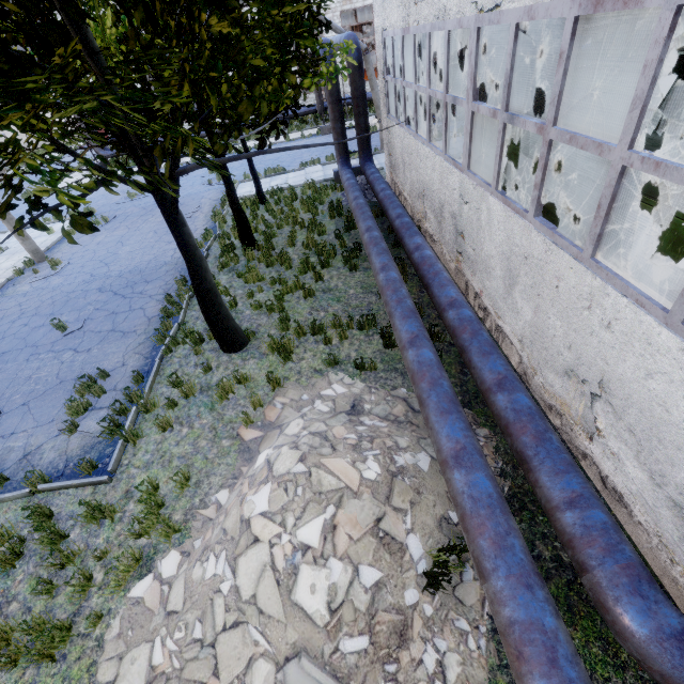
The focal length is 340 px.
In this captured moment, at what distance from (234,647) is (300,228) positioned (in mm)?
12286

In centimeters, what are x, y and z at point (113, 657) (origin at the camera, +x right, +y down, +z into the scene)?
(-287, 398, 431)

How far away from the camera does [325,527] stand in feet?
13.6

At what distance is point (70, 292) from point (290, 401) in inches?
437

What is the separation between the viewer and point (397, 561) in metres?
4.09

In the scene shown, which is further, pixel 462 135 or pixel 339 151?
pixel 462 135

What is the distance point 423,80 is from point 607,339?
14.0 m

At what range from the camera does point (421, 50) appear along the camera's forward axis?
42.5 ft

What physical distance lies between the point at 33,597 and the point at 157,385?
4.07 m

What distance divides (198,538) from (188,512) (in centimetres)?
51

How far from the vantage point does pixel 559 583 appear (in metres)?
4.14

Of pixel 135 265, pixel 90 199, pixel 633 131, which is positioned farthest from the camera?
pixel 90 199

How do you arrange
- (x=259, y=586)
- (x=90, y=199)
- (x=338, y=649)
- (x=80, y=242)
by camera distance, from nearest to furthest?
(x=338, y=649) → (x=259, y=586) → (x=80, y=242) → (x=90, y=199)

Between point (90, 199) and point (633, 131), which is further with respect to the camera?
point (90, 199)

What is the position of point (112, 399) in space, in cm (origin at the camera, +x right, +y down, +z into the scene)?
(-531, 133, 793)

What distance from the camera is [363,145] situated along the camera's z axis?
14117 millimetres

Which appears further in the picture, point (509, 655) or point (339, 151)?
point (339, 151)

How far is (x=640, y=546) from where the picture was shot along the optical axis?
166 inches

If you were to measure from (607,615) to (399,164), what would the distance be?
528 inches

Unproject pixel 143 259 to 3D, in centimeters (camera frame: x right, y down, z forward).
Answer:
(-803, -335, 1385)

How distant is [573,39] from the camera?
12.6 feet

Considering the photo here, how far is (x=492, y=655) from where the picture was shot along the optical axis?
12.3ft

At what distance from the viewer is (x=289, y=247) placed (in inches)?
488
